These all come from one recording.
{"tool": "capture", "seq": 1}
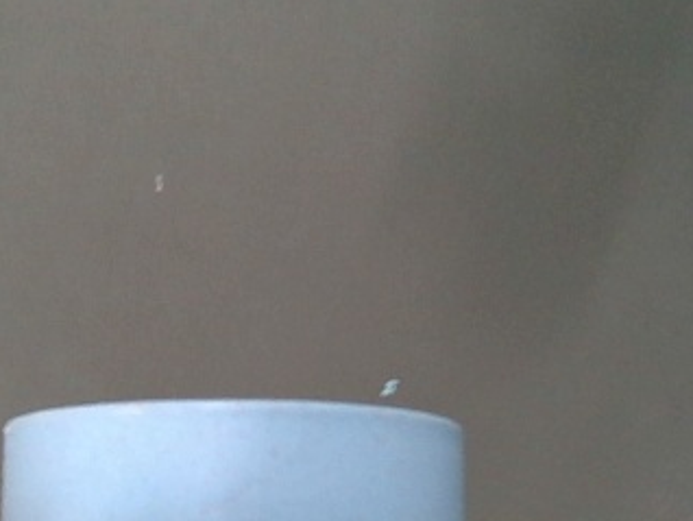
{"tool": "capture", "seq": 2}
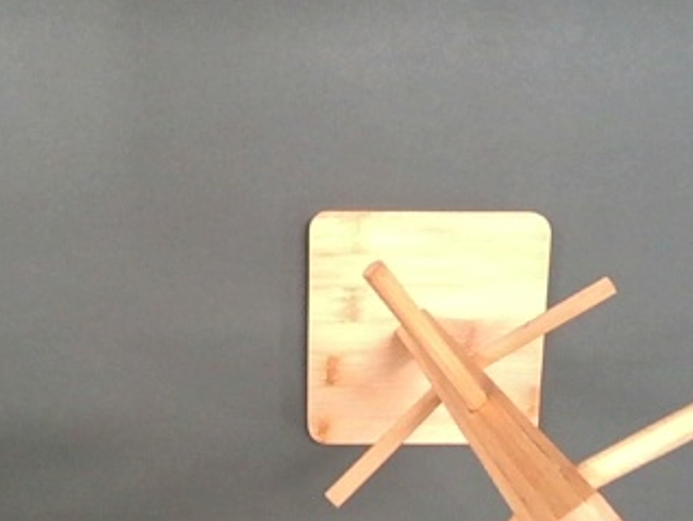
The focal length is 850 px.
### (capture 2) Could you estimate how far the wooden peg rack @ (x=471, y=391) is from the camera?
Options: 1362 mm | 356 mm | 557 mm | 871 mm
356 mm

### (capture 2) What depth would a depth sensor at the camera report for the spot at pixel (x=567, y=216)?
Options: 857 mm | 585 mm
585 mm

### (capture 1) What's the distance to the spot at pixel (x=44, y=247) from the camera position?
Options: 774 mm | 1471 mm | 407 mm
407 mm

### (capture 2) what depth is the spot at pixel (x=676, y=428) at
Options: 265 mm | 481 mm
265 mm

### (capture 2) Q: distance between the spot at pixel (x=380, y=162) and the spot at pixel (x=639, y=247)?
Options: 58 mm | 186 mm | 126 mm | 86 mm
186 mm

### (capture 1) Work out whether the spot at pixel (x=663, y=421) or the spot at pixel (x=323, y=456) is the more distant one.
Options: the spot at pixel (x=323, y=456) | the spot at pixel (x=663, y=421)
the spot at pixel (x=663, y=421)

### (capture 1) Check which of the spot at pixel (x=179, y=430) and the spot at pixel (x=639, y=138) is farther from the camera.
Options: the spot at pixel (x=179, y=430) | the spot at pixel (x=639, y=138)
the spot at pixel (x=639, y=138)

